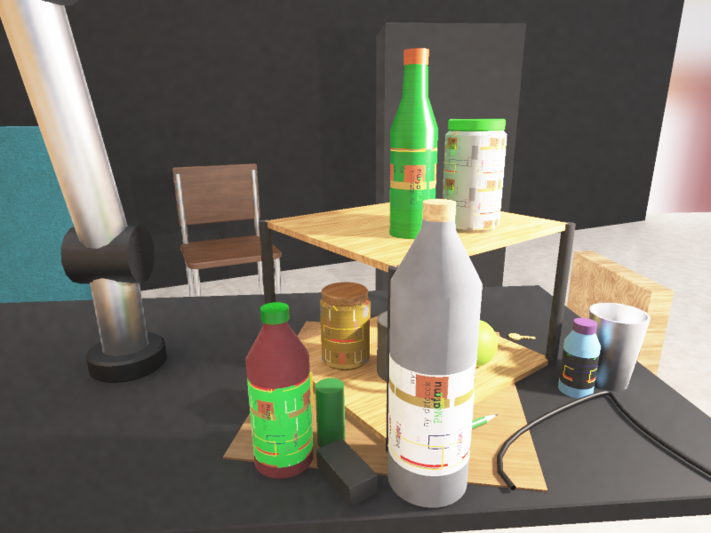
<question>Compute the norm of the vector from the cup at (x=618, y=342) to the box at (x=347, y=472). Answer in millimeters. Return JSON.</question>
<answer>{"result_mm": 428}</answer>
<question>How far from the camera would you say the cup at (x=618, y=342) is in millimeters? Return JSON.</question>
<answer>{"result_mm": 668}</answer>
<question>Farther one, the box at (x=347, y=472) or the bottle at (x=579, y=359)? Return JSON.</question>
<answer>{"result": "bottle"}</answer>
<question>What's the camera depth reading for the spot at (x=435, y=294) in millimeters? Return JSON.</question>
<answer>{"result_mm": 421}</answer>
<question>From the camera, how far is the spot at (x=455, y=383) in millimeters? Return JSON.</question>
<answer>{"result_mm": 449}</answer>
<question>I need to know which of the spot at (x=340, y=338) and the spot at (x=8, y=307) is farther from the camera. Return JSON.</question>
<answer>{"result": "spot at (x=8, y=307)"}</answer>
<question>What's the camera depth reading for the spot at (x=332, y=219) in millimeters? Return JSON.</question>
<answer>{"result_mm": 742}</answer>
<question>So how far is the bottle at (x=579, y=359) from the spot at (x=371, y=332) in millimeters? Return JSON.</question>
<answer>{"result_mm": 350}</answer>
